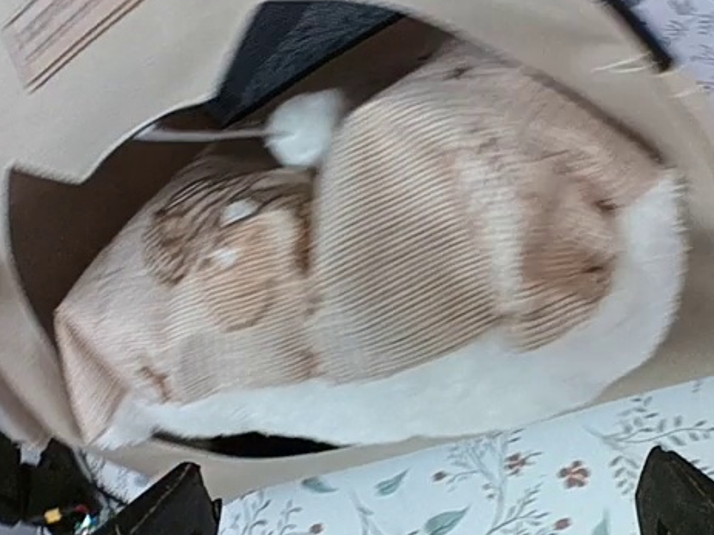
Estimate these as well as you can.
So the gripper's too far from the pillow located at <434, 244> — which way should it move in the image, up or down?

up

Moving forward 15 cm, would the gripper's fingertips go farther than the pillow located at <434, 244>?

yep

